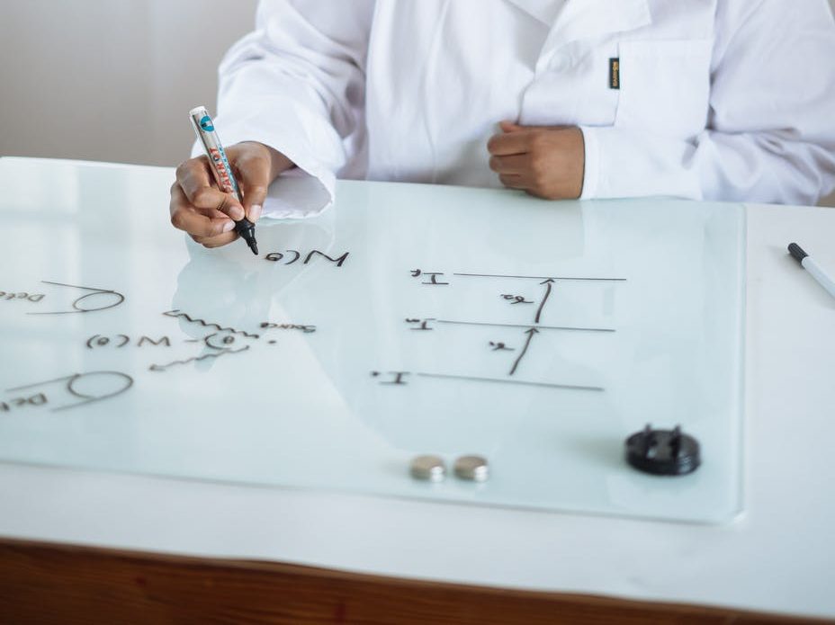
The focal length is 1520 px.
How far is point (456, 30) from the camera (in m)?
1.461
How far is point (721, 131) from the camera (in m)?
1.506
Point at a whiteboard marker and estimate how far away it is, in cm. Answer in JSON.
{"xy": [222, 169], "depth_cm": 127.1}
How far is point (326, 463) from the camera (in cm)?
96.3
